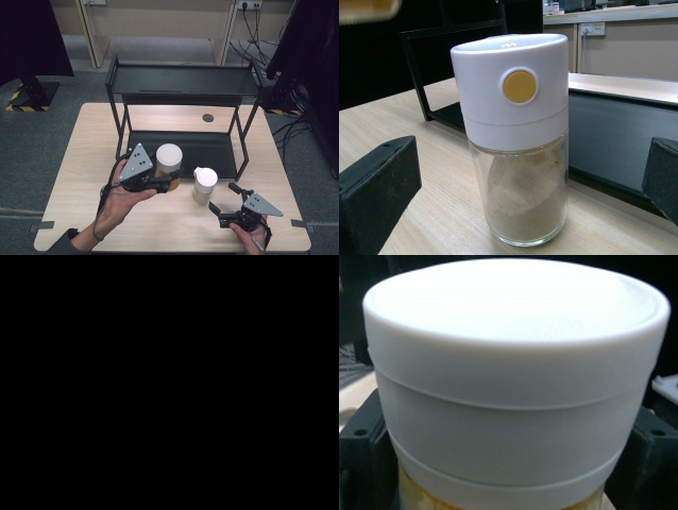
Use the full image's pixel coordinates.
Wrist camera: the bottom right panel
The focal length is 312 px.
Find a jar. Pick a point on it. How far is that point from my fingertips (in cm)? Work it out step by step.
Where the fingertips would meet: pixel (494, 400), depth ~ 11.4 cm
Jar: pixel (515, 401), depth ~ 5.1 cm
Forward = object depth - fingertip depth = 5.1 - 11.4 = -6.3 cm
Right of the fingertips ~ -0.2 cm
Down from the fingertips ~ -0.4 cm
Straight-line distance = sqrt(forward**2 + right**2 + down**2) = sqrt((-6.3)**2 + (-0.2)**2 + (-0.4)**2) = 6.3 cm
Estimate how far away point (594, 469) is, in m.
0.065
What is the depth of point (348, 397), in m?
0.612
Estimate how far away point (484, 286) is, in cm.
7.1
